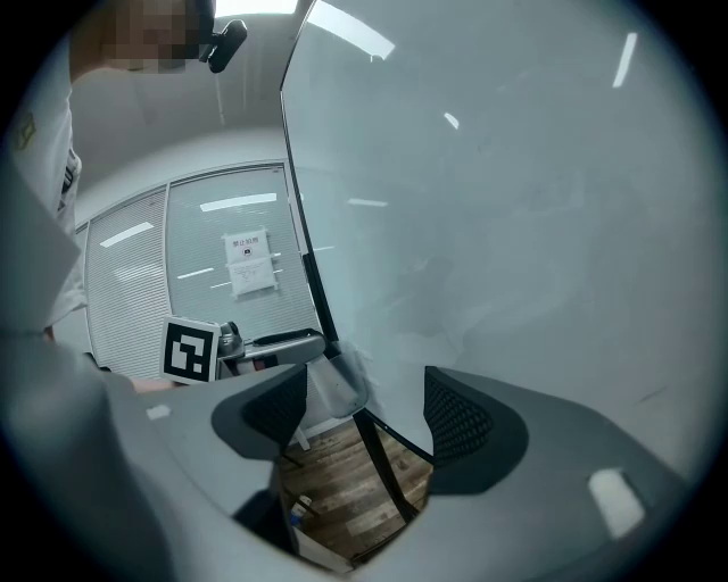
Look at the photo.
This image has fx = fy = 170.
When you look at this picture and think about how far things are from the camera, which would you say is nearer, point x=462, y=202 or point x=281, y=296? That's point x=462, y=202.
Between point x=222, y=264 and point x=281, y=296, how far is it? About 49.9 centimetres.
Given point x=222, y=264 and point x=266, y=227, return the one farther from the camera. Point x=266, y=227, it's more distant.
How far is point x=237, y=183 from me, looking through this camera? Roughly 110.9 centimetres.
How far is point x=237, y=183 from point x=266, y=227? It comes to 51.2 centimetres.
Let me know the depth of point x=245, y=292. It's roughly 107.4 centimetres from the lens.
